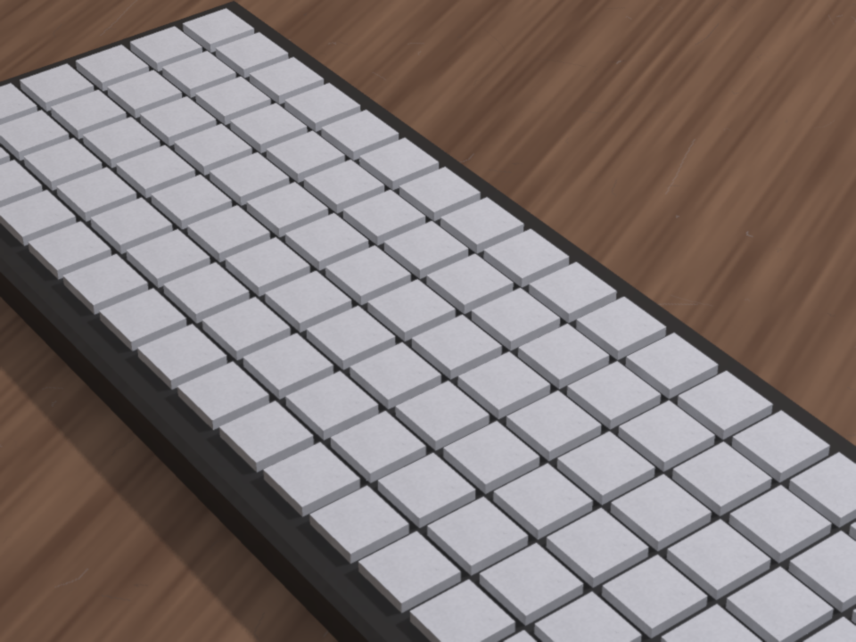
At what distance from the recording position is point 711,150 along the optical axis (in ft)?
2.020

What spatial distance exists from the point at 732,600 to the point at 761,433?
0.057 meters

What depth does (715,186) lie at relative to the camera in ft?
1.969

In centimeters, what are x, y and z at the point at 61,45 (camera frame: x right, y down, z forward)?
(-11.8, -8.9, 66.5)

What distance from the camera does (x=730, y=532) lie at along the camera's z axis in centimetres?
46.0

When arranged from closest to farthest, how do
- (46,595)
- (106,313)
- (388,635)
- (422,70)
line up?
(388,635) < (46,595) < (106,313) < (422,70)

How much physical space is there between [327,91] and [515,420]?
15.9cm

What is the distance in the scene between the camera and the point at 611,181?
1.976ft

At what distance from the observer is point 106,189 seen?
0.568 m

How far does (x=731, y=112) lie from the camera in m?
0.632

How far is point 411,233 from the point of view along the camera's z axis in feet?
1.810

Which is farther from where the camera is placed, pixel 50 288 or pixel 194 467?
pixel 50 288

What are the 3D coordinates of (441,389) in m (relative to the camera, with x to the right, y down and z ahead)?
(0.003, 0.017, 0.500)

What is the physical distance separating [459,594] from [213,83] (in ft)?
0.743

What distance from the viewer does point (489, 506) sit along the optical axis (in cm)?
46.7

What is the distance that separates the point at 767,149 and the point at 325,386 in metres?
0.184

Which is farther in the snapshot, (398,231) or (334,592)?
(398,231)

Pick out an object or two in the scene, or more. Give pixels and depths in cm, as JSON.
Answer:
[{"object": "keyboard", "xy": [402, 364], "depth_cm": 50.7}]
